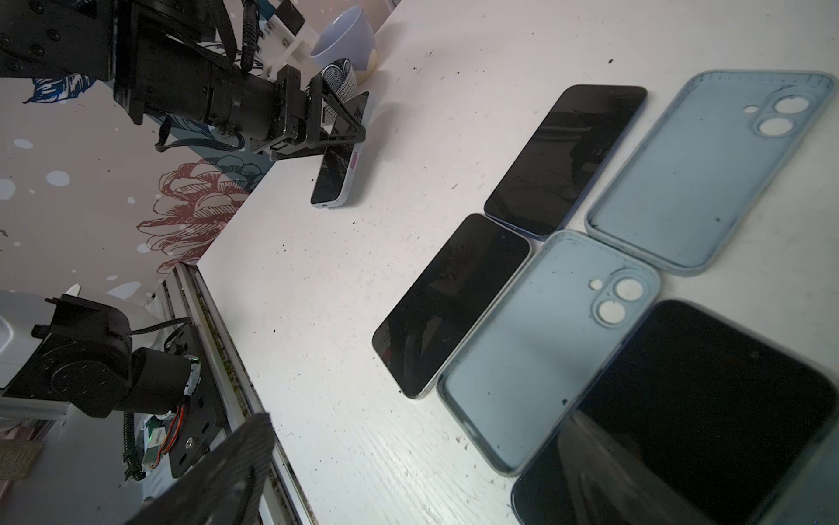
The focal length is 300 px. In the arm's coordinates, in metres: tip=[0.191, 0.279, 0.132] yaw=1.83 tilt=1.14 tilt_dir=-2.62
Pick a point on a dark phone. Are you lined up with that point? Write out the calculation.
Dark phone: pixel (704, 409)
Where the gripper would land, going straight down: (510, 449)
Error right in the image ≈ 0.099 m
Error up in the image ≈ 0.012 m
Image right, in the arm's axes = (cos(yaw), sin(yaw)) = (cos(1.83), sin(1.83)) = (-0.256, 0.967)
Image up, in the arm's axes = (-sin(yaw), cos(yaw)) = (-0.967, -0.256)
Move = error right * image right + error up * image up = 0.099 * (-0.256, 0.967) + 0.012 * (-0.967, -0.256) = (-0.037, 0.093) m
Goal = tip + move = (0.191, 0.279) + (-0.037, 0.093) = (0.154, 0.372) m
Distance to move = sqrt((-0.037)^2 + 0.093^2) = 0.100 m
Lined up (within 0.02 m)? 0.100 >= 0.02, so no
